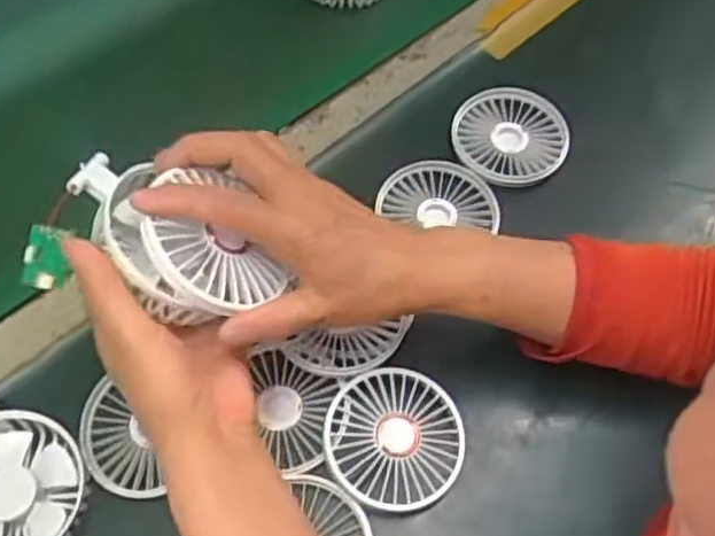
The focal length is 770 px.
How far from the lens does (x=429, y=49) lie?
64.4 centimetres

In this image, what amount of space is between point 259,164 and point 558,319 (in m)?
0.191

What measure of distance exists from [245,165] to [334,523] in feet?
0.714

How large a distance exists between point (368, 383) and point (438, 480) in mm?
74

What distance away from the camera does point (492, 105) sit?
613 mm

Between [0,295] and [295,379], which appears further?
[0,295]

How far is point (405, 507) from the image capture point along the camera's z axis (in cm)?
45.2

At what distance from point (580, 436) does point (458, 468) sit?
3.31 inches

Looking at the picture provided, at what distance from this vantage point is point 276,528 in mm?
372

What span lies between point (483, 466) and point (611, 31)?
41.8 centimetres

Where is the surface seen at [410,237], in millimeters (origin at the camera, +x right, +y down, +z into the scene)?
(30, -17, 427)

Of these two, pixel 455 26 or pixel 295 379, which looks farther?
pixel 455 26

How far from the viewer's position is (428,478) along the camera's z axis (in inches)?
18.22

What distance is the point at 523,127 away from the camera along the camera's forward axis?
1.980 feet

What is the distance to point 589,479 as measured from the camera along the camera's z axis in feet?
1.558

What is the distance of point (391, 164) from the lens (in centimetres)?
59.3

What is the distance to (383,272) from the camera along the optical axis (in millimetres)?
412

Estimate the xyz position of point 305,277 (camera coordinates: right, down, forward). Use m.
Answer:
(-0.027, 0.005, 0.407)

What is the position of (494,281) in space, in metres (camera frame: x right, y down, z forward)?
(0.077, 0.008, 0.430)

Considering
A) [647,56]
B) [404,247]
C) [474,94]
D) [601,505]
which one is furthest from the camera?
[647,56]

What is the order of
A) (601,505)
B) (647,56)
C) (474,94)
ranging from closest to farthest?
(601,505) < (474,94) < (647,56)

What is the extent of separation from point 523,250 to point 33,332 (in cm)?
32.1
